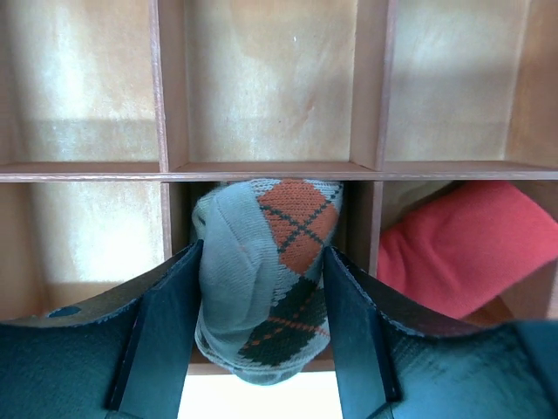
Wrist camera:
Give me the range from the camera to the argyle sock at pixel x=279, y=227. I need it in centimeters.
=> 12.1
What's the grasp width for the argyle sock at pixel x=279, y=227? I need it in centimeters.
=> 4.7
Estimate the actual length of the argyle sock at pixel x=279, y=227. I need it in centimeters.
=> 8.0
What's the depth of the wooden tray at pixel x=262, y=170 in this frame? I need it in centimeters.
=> 12.8
